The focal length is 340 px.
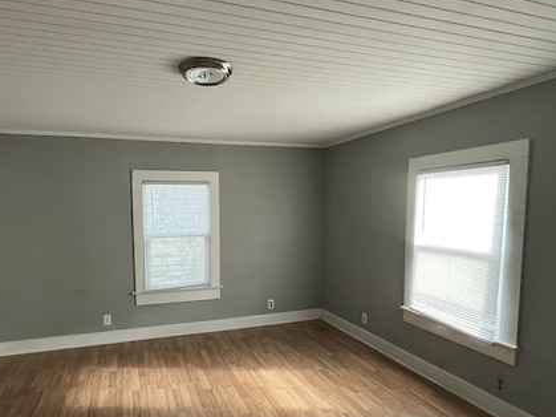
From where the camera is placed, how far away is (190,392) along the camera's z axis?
8.71 feet

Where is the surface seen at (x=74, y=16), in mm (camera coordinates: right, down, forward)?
(-829, -772, 1357)

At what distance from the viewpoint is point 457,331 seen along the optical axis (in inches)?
113

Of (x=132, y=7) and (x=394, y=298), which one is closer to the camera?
(x=132, y=7)

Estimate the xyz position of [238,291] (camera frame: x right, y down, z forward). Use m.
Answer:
(-0.53, 1.06, 4.23)

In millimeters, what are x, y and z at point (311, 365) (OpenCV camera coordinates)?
(302, 1537, 3284)

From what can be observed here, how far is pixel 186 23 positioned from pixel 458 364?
121 inches

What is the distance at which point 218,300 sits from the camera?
4103 mm

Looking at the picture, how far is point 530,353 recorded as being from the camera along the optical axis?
2.44m

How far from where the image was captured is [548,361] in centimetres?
235

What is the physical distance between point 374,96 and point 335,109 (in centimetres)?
39

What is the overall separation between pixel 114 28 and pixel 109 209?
2.52m

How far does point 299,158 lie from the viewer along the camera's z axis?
15.1 feet

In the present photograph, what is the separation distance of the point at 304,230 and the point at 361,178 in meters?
1.03

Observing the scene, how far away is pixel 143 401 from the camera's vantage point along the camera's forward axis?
2.47 metres

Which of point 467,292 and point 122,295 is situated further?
point 122,295

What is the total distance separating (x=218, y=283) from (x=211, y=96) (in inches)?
93.3

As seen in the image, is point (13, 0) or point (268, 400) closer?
point (13, 0)

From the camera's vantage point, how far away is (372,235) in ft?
12.6

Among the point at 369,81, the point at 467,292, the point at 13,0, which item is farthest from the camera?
the point at 467,292

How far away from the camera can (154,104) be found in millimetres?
2577

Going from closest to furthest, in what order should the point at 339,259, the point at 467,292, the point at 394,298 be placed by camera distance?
1. the point at 467,292
2. the point at 394,298
3. the point at 339,259

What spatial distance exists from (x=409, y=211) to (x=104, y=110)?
2820mm
